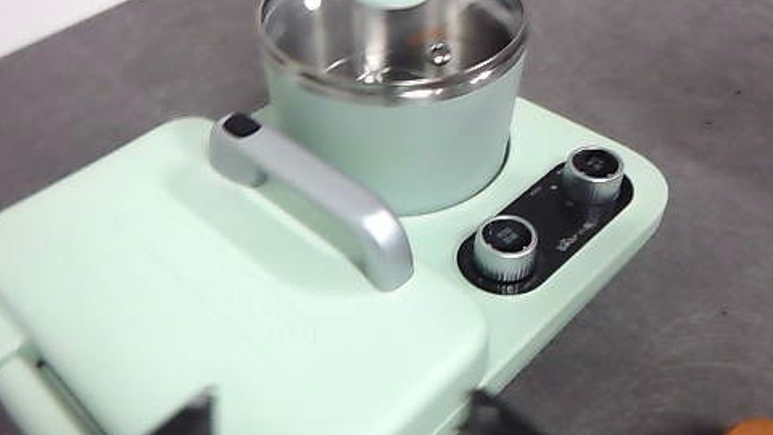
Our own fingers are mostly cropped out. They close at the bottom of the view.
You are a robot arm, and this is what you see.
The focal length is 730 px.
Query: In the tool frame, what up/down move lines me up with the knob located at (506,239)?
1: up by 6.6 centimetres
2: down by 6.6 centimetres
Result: 2
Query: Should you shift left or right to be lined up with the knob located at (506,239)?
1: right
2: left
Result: 1
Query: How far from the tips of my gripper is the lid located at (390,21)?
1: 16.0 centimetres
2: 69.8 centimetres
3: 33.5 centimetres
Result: 3
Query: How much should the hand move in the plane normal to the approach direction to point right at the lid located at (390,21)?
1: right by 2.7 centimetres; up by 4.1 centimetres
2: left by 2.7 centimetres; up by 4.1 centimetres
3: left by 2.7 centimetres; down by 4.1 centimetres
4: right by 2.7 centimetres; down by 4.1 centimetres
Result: 1
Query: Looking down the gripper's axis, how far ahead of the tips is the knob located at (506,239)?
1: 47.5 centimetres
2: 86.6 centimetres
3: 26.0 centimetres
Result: 3
